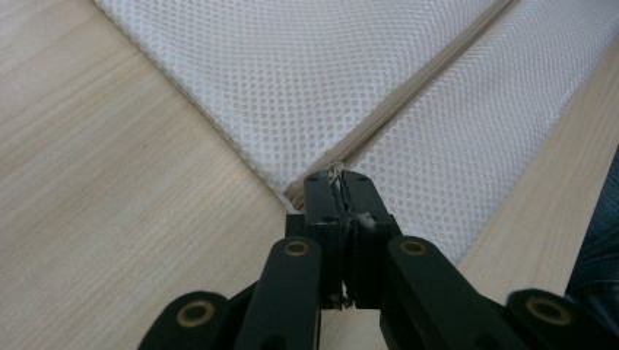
From the camera, how far is point (102,29)?
=> About 15.1 cm
Point (40,64): less than 8 cm from camera?
=> No
Work out how far point (495,76) is from the camera's viewpoint.
=> About 18.7 cm
Check which of point (368,35) and point (181,289) is farther from the camera.
=> Point (368,35)
How far does the camera sit from point (262,251)?
=> About 12.9 cm
